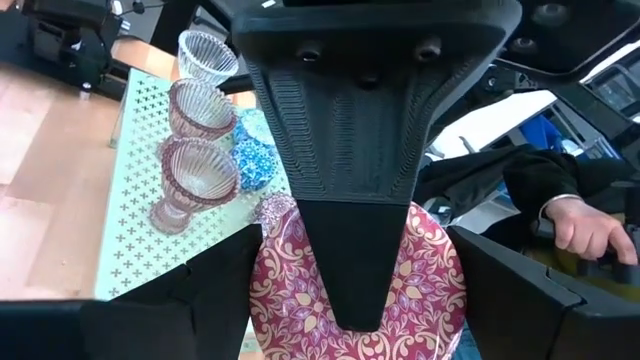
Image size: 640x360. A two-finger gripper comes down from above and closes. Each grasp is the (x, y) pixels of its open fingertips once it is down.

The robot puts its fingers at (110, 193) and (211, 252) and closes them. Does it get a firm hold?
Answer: No

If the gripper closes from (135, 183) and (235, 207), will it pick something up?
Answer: Yes

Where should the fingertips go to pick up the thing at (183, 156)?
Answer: [[144, 159], [232, 214]]

